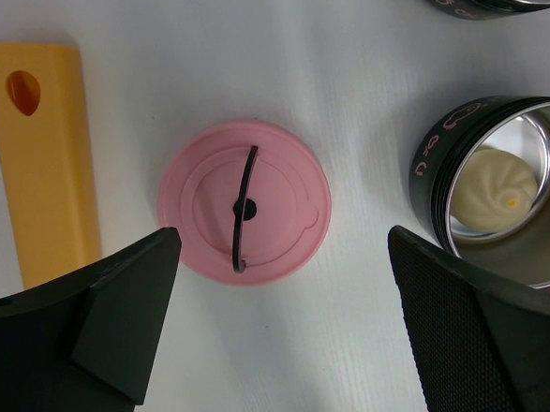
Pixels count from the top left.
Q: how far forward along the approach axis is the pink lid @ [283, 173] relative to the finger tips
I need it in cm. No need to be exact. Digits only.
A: 9
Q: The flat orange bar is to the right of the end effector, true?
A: nope
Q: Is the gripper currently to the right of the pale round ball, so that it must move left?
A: nope
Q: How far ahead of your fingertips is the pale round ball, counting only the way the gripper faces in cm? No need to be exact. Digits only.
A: 7
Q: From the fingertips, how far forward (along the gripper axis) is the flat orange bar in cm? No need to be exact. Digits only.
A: 8
